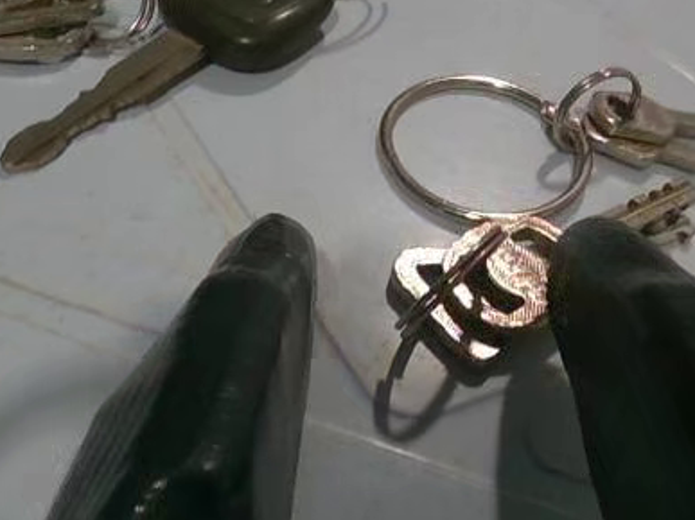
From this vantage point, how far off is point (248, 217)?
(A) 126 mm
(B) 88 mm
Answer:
(A)
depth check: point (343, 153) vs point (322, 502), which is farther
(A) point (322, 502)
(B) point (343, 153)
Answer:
(B)
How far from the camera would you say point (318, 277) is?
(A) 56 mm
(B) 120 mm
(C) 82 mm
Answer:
(B)
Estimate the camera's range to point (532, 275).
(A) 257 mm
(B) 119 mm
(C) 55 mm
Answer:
(B)
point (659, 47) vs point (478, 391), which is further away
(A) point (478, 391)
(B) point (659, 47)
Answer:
(B)
